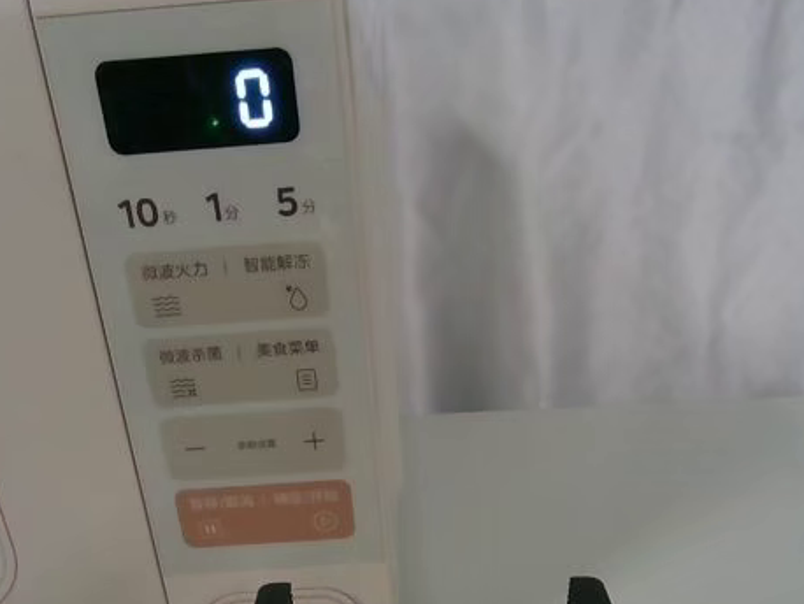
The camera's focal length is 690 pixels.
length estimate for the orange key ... 0.06 m
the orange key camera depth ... 0.23 m
